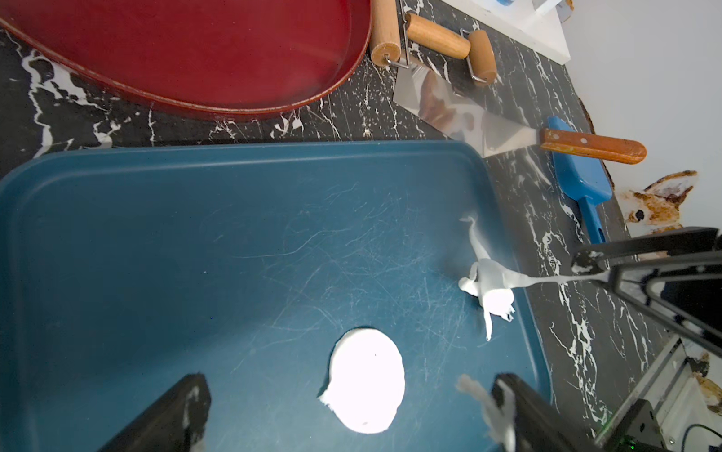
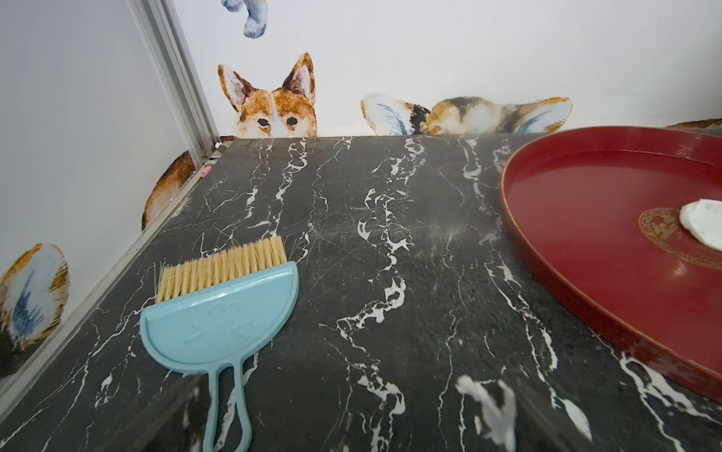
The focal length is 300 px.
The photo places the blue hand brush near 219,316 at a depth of 218 mm.
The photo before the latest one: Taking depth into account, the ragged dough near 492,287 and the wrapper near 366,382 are 143 mm apart.
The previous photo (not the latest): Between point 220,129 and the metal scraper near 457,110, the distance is 263 mm.
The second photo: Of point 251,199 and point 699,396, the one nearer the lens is point 699,396.
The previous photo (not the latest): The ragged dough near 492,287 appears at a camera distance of 280 mm.
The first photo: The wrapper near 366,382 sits 211 mm from the camera.
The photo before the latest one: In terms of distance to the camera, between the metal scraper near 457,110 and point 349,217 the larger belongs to the metal scraper near 457,110.
